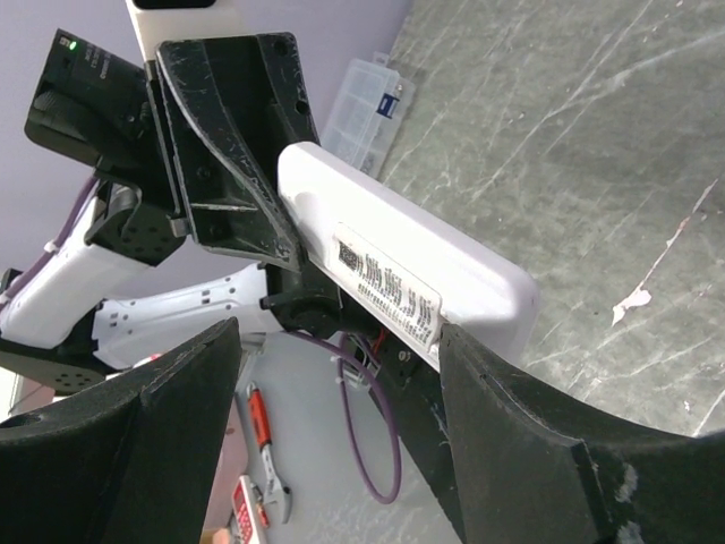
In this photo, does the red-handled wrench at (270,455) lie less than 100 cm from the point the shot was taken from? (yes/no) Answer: Yes.
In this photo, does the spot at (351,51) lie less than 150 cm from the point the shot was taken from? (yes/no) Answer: Yes.
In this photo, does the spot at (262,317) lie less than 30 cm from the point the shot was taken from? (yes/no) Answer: No.
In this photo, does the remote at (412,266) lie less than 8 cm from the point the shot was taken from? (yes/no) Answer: No.
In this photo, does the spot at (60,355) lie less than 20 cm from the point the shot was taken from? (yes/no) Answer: No.
